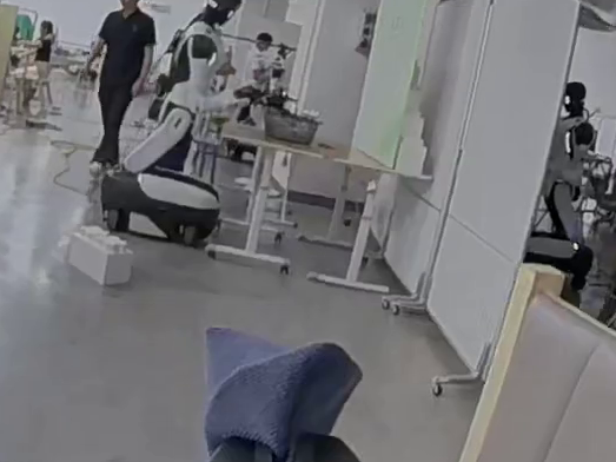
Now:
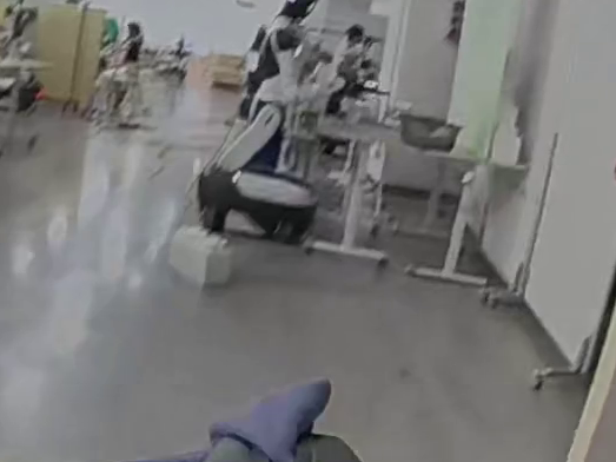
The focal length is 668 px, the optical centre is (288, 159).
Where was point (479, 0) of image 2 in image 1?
[391, 12]
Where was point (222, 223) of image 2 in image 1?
[124, 224]
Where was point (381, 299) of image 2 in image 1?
[281, 304]
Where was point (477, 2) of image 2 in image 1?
[389, 14]
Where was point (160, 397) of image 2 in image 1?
[57, 398]
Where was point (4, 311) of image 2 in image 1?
out of view
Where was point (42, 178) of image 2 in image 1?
out of view
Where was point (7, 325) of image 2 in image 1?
out of view
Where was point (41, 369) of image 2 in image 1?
out of view
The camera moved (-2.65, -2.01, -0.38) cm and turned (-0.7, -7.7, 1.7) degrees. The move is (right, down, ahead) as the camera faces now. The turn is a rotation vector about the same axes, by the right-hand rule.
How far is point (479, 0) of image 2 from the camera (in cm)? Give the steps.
Same point in image 1: (391, 12)
Lens distortion: too large to triangulate
Depth by eye ≈ 413.6 cm
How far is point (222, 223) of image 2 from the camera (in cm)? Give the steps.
Same point in image 1: (124, 224)
Lens distortion: small
Without the rotation = (124, 224) rotated by (0.7, 7.7, -1.7) degrees = (219, 218)
Shift in y = 218 - 223 = -5 px, too small to triangulate
Depth by eye ≈ 385.8 cm
